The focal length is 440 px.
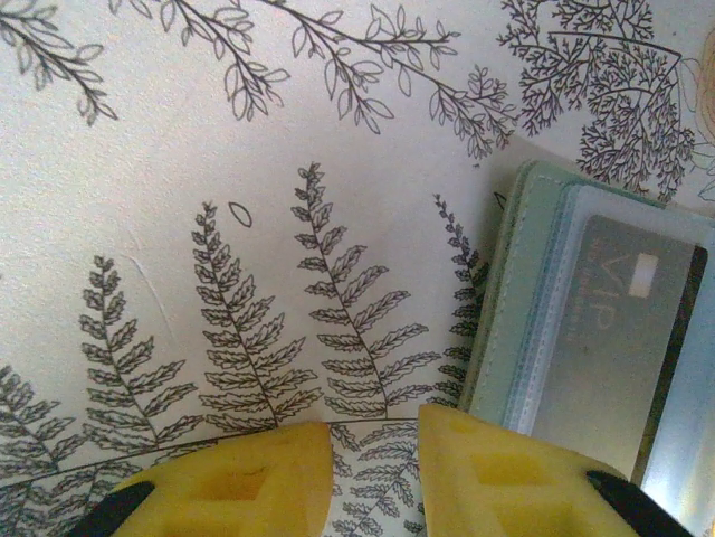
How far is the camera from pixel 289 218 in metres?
0.08

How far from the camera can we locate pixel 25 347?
0.07 m

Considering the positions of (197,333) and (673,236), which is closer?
(197,333)

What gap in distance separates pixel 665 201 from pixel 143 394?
144 millimetres

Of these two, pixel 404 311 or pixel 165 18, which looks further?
pixel 404 311

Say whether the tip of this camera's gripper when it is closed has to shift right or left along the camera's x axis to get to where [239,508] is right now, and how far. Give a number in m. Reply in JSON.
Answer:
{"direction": "left", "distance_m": 0.018}

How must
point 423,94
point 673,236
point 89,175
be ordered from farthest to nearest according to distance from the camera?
point 673,236 > point 423,94 > point 89,175

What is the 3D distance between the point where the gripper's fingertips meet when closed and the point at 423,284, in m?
0.03

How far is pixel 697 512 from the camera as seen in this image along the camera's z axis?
0.473 ft

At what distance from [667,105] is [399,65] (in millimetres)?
86

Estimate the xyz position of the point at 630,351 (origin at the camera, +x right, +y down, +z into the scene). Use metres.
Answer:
(0.072, 0.022, 0.115)

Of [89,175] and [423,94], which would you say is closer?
[89,175]

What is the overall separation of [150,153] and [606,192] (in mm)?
95

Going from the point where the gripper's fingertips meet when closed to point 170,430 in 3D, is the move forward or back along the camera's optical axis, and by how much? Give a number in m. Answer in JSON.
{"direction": "back", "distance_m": 0.017}

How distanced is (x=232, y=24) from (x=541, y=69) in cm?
6.8

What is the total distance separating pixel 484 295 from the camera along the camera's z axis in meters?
0.10

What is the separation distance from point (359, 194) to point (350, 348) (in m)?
0.03

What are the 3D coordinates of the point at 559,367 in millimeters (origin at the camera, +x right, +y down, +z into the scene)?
(47, 23, 104)

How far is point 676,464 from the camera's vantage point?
0.14m

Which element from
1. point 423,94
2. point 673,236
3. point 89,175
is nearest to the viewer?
point 89,175

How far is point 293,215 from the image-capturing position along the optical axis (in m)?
0.08

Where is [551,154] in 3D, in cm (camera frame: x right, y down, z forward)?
(4.6, -2.7, 10.4)

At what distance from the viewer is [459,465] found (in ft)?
0.22

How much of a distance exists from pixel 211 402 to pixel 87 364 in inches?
0.84

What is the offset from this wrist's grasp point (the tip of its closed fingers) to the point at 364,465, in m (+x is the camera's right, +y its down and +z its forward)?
(-0.001, 0.010, 0.003)

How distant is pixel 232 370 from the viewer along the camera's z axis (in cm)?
8.0

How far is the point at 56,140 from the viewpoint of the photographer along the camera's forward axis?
2.46 inches
